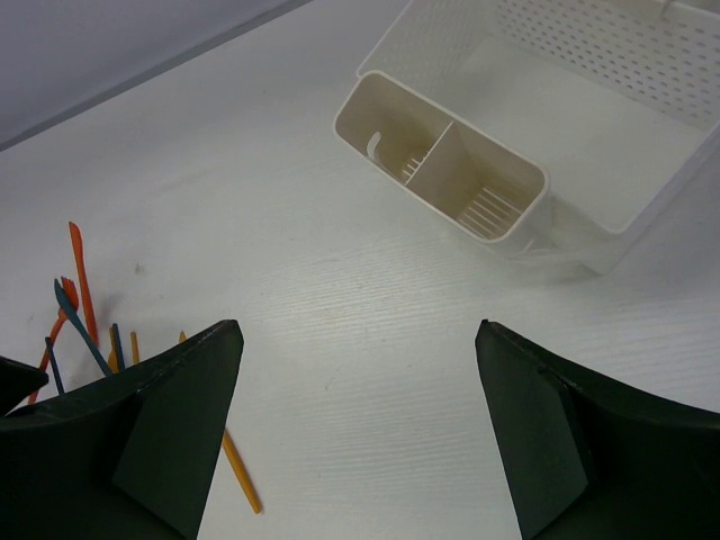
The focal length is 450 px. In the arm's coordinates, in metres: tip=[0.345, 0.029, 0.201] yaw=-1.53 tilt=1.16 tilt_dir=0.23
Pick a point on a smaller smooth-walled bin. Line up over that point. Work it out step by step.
Smaller smooth-walled bin: pixel (450, 169)
Spot straight below the gripper: (470, 360)
Offset right in the image ≈ 0.015 m (measured in the arm's xy plane; from this camera angle, the point appears left of the landing spot)
Offset up in the image ≈ 0.104 m
Image right, in the arm's axes = (cos(yaw), sin(yaw)) = (cos(-1.53), sin(-1.53)) = (0.041, -0.999)
Image up, in the arm's axes = (-sin(yaw), cos(yaw)) = (0.999, 0.041)
Move = offset right · image right + offset up · image up = 0.015 · (0.041, -0.999) + 0.104 · (0.999, 0.041) = (0.105, -0.011) m
Goal = tip + move = (0.345, 0.029) + (0.105, -0.011) = (0.450, 0.018) m
Length of the move = √(0.105² + (-0.011)²) = 0.106 m
Lined up to begin with (within 0.02 m)? 0.106 ≥ 0.02, so no
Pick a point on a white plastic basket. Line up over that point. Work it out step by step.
White plastic basket: pixel (630, 79)
Spot straight below the gripper: (470, 360)
Offset right in the image ≈ 0.128 m
Offset up in the image ≈ 0.182 m
Image right, in the arm's axes = (cos(yaw), sin(yaw)) = (cos(-1.53), sin(-1.53)) = (0.041, -0.999)
Image up, in the arm's axes = (-sin(yaw), cos(yaw)) = (0.999, 0.041)
Move = offset right · image right + offset up · image up = 0.128 · (0.041, -0.999) + 0.182 · (0.999, 0.041) = (0.187, -0.120) m
Goal = tip + move = (0.345, 0.029) + (0.187, -0.120) = (0.532, -0.091) m
Length of the move = √(0.187² + (-0.120)²) = 0.222 m
Lined up to begin with (within 0.02 m)? 0.222 ≥ 0.02, so no
